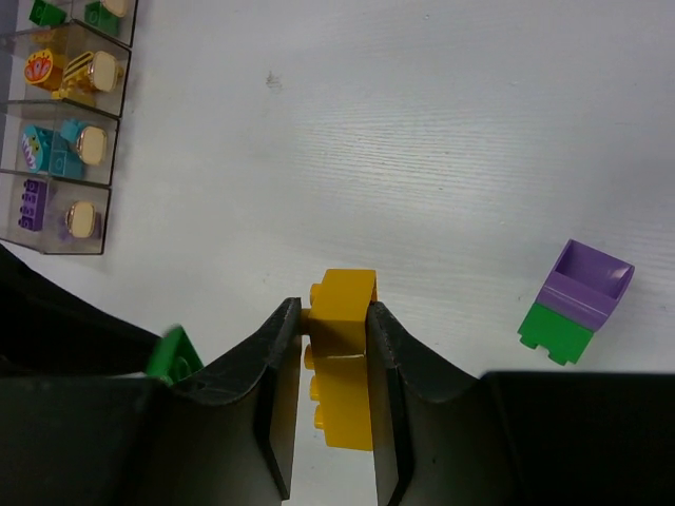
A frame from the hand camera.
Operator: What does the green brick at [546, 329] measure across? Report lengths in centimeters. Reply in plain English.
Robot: For the green brick at [546, 329], the width is 1.9 cm.
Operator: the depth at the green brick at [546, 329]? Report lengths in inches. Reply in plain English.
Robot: The green brick at [546, 329] has a depth from the camera of 8.4 in.
